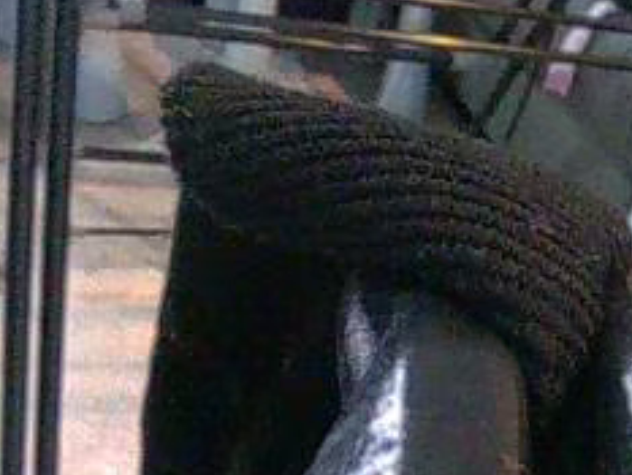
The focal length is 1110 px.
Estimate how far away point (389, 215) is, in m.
0.075
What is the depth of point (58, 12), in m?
0.705
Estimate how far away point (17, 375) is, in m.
0.763
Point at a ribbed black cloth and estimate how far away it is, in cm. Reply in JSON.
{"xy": [359, 191], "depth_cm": 7.6}
